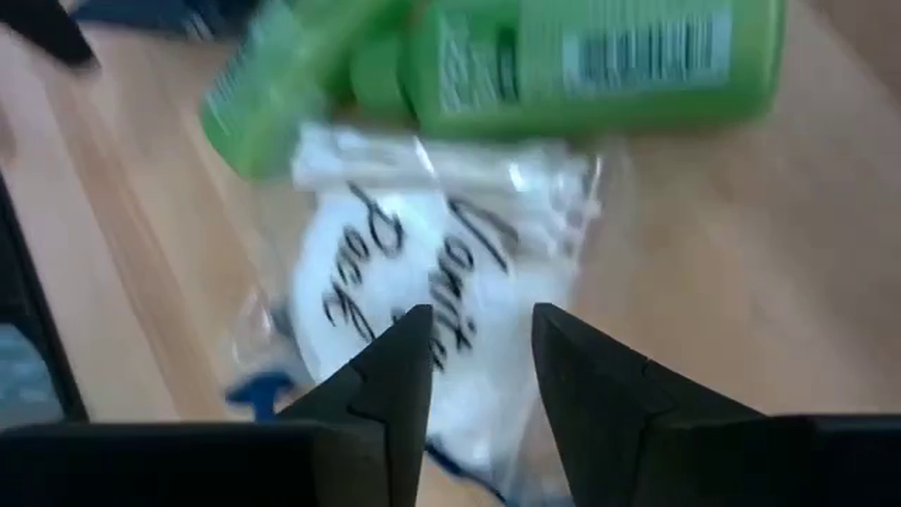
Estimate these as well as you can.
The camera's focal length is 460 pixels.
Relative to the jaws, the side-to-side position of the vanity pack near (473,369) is 0.4 centimeters left.
